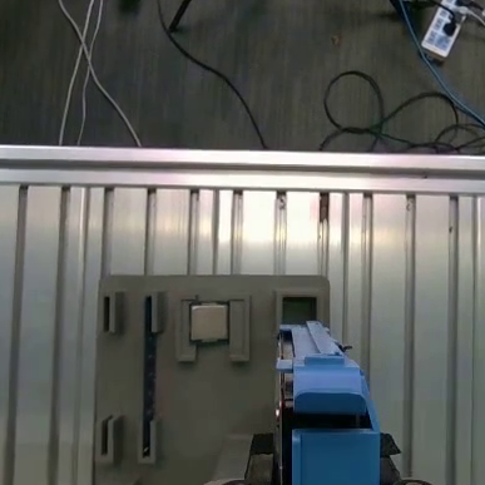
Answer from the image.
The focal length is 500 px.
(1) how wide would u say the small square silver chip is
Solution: Something like 3 cm.
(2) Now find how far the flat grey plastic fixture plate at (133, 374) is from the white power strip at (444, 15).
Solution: About 127 cm.
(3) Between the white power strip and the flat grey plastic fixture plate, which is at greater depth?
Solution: The white power strip is farther.
